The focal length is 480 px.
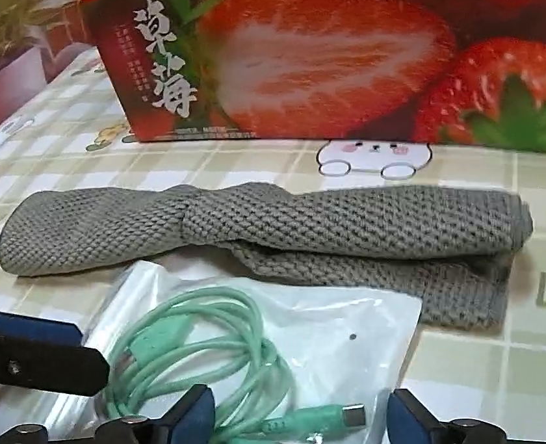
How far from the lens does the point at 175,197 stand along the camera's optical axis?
0.810 ft

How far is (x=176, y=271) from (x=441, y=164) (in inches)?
6.18

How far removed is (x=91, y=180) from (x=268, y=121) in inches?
5.74

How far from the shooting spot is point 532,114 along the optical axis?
0.239m

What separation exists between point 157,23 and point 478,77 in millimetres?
200

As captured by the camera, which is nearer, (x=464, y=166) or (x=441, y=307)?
(x=441, y=307)

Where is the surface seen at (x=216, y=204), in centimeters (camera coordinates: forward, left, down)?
(22.8, 2.7, -0.8)

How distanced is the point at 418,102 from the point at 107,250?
19.1cm

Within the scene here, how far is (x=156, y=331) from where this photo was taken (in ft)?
0.640

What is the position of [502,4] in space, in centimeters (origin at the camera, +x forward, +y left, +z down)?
(20.6, -11.1, -11.2)

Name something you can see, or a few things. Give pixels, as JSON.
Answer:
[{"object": "cable bag", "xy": [324, 352]}]

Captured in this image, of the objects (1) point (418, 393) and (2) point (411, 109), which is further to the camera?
(2) point (411, 109)

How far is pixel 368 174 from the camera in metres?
0.275

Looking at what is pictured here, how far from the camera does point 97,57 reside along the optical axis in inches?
25.39

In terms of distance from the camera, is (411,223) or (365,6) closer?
(411,223)

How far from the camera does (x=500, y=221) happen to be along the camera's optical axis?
0.170 m

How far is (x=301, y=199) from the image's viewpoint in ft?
0.702

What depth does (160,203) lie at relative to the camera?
0.249 meters
